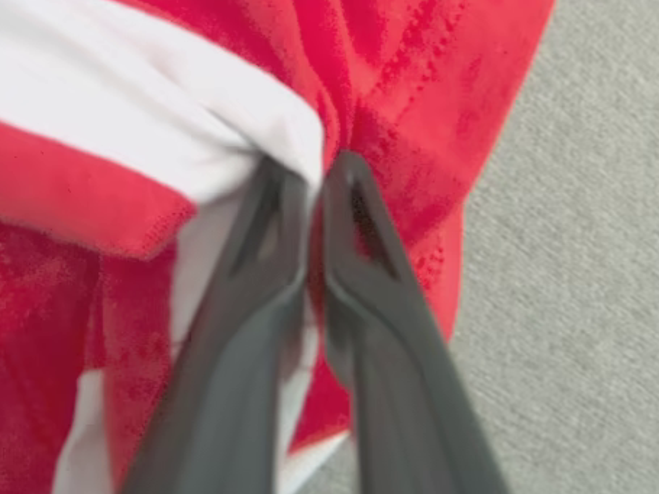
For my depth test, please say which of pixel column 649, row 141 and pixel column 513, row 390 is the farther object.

Pixel column 649, row 141.

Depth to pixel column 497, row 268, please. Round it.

16cm.

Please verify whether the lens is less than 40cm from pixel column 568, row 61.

Yes.

